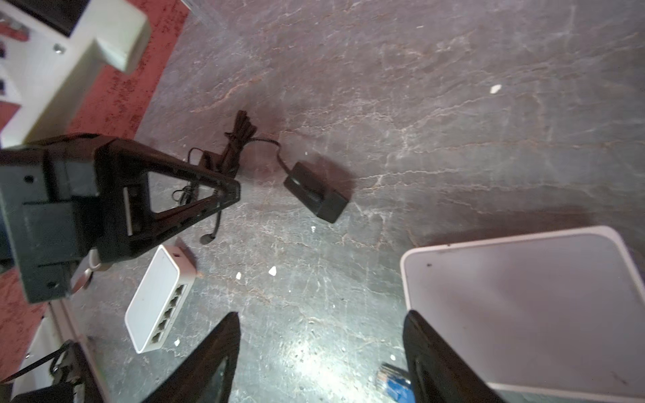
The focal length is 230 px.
Q: Estimate the left/right move needed to align the gripper with the switch @ x=158, y=301. (Unit: centimetres) A rough figure will do. Answer in a sentence.
A: It comes to 19 cm left.
Q: Hey, is the plug @ x=208, y=237 within 50 cm of your fingertips right now? True or false?
A: true
Q: Would a 8.2 cm advance of the TCP along its approach vector fall short of the switch @ x=158, y=301? True or false?
A: true
